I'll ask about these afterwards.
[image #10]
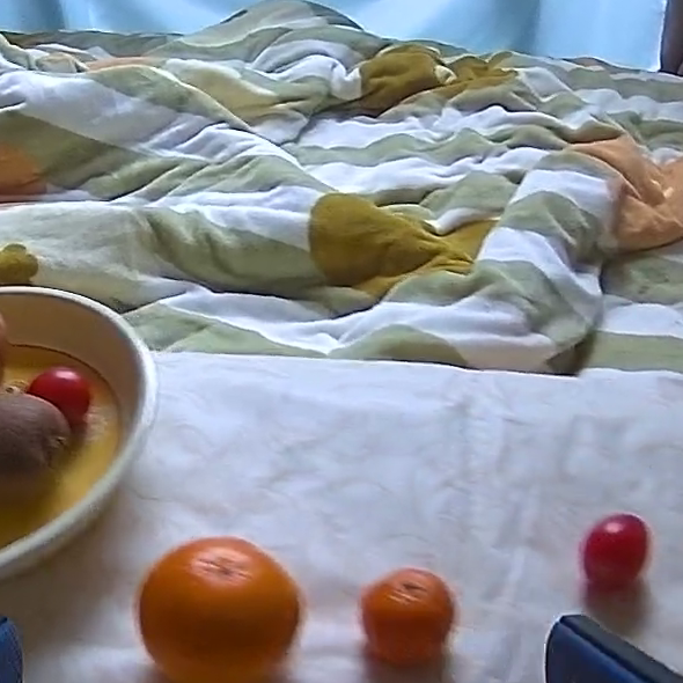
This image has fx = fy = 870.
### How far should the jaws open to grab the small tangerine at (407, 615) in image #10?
About 1.3 in

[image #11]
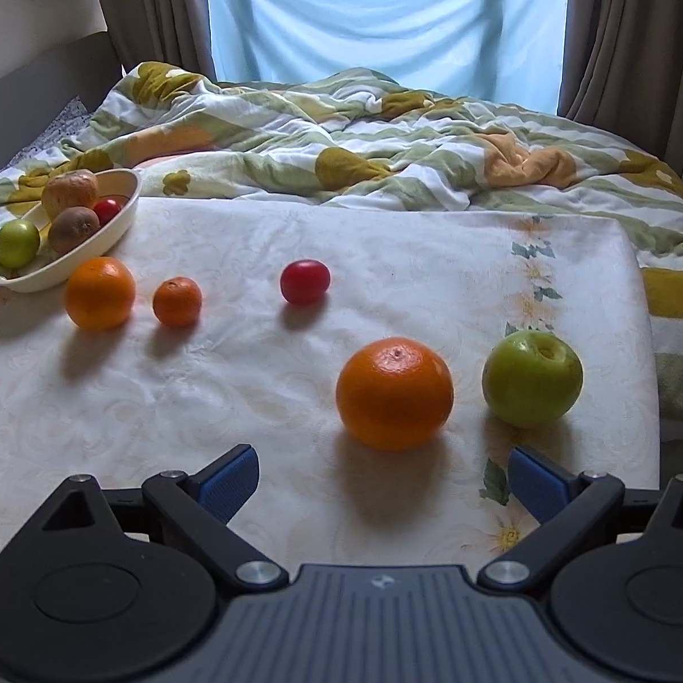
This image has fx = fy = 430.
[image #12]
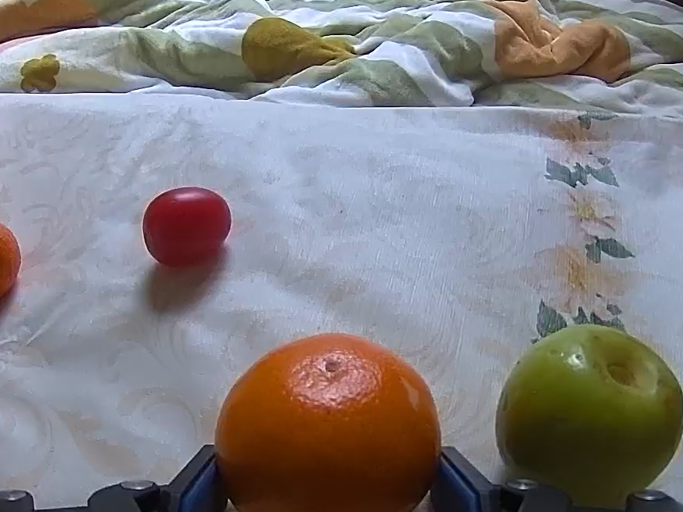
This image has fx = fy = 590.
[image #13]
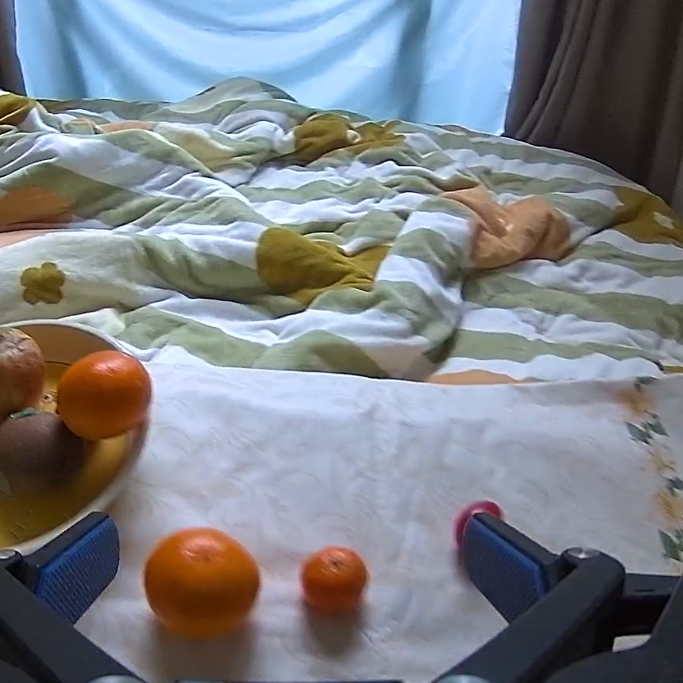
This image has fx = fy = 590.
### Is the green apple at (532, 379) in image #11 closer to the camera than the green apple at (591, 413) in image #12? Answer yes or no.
No

